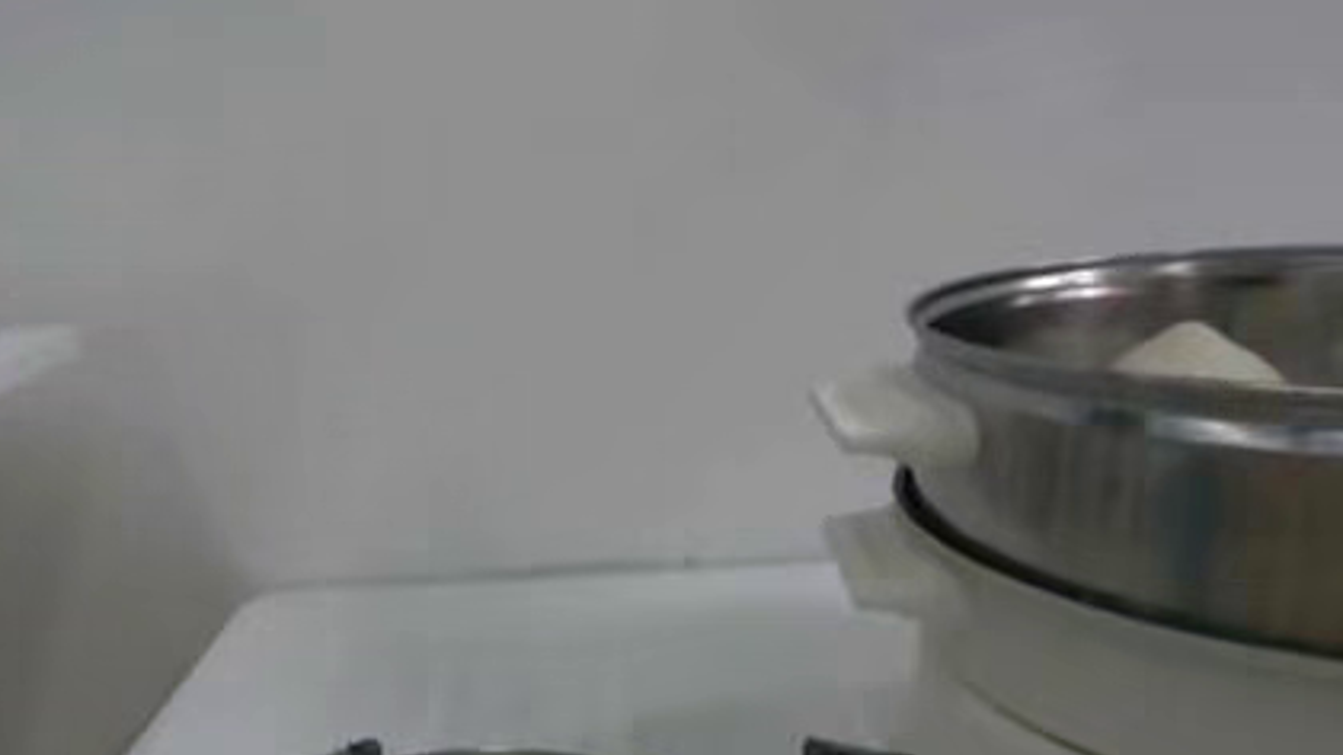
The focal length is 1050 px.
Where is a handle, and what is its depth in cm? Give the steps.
Pixel: (890, 417)
Edge pixels: (820, 415), (970, 415)
Apparent span = 970 - 820 = 150 px
Real span ≈ 5.2 cm
Depth = focal length * real span / apparent span = 1050 * 5.2 / 150 = 36.4 cm
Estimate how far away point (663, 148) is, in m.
0.66
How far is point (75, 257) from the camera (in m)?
0.69
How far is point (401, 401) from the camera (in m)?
0.72
